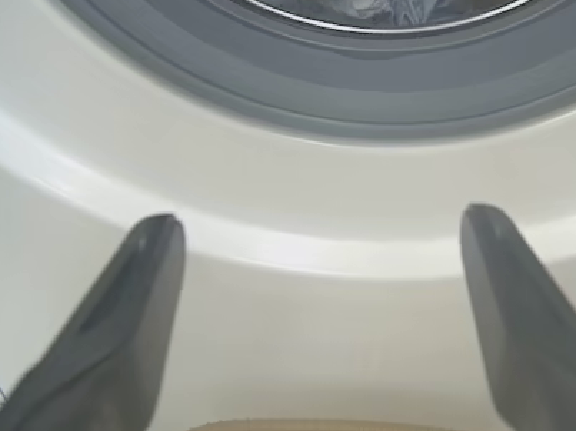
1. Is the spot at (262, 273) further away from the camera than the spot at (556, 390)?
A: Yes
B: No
A
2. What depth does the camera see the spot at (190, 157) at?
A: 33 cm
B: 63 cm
A
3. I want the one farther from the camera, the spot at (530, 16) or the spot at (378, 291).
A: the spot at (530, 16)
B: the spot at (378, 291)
B
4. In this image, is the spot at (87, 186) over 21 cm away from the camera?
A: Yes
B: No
A
